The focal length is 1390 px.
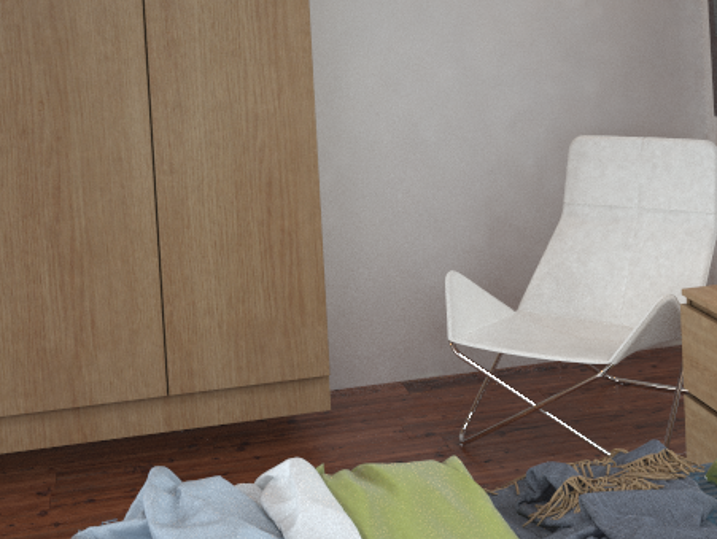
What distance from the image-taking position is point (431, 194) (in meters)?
4.53

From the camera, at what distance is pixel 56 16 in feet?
11.9

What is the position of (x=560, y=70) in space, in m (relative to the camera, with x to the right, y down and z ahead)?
(0.67, -0.65, 4.52)

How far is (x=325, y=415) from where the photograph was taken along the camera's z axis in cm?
435

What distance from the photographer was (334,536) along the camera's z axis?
8.16 ft

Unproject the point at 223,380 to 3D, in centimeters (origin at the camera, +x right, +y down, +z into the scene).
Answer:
(-36, 29, 390)

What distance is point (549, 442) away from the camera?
156 inches

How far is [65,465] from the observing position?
4107 millimetres

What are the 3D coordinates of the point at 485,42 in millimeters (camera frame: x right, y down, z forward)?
(411, -735, 4456)

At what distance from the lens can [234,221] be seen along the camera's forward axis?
382cm

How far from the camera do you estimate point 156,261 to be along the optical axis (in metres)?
3.80

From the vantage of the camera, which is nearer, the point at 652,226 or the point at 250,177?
the point at 250,177

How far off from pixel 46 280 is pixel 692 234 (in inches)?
70.2

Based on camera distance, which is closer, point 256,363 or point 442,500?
point 442,500

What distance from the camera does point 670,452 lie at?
8.98ft

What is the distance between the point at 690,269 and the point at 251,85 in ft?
4.37

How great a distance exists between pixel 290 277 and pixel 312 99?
0.49 metres

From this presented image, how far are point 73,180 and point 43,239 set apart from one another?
17 cm

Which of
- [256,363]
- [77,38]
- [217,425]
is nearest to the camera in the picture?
[77,38]

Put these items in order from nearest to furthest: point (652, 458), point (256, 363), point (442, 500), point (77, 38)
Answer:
point (442, 500) < point (652, 458) < point (77, 38) < point (256, 363)

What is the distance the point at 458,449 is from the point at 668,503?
1.62 meters

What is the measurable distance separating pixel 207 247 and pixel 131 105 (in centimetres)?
43

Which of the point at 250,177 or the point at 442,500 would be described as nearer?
the point at 442,500
